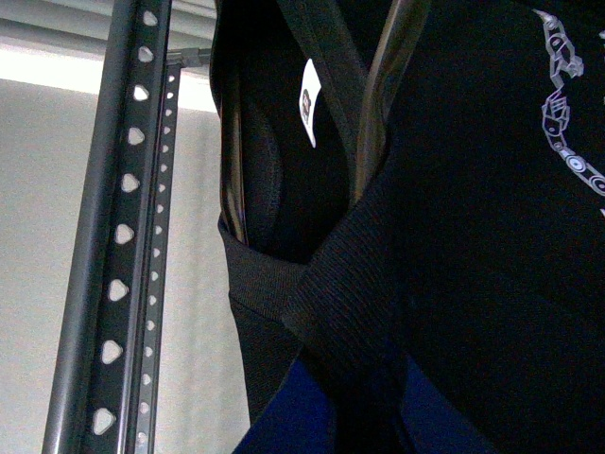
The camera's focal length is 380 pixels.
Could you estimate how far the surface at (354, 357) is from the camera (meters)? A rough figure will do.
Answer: 0.07 m
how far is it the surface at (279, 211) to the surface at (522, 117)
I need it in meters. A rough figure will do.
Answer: 0.20 m
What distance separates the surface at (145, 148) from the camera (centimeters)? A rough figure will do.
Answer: 37 cm
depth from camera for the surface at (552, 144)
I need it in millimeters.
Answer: 249 mm
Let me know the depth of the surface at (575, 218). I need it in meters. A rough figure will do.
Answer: 0.23 m
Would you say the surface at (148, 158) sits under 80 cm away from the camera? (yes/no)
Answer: yes
